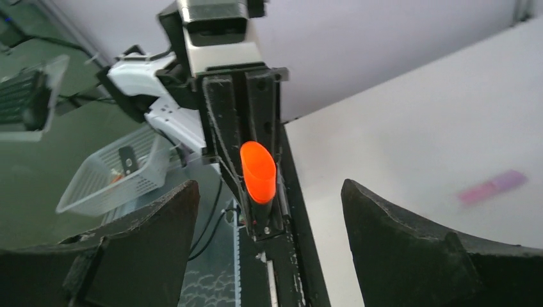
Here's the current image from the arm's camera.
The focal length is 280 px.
**What's the distance from the claw tips to the orange cap? Tell me briefly.**
Roughly 0.016 m.

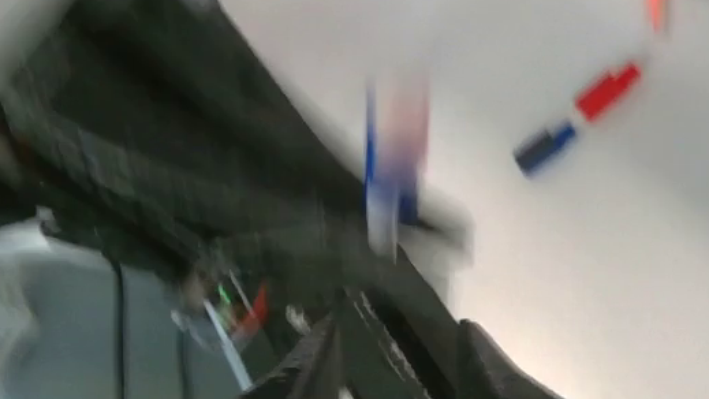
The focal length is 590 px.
**What's the distance from the claw tips to the thin orange-red pen? Tell me briefly.**
Roughly 0.246 m.

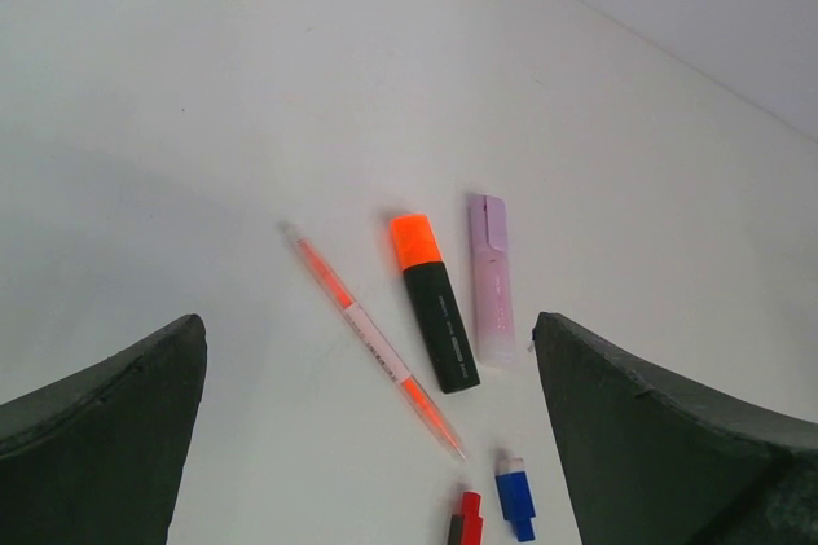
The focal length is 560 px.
**What's the distance from the claw tips to the lilac highlighter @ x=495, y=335? Tell me briefly.**
Roughly 0.196 m.

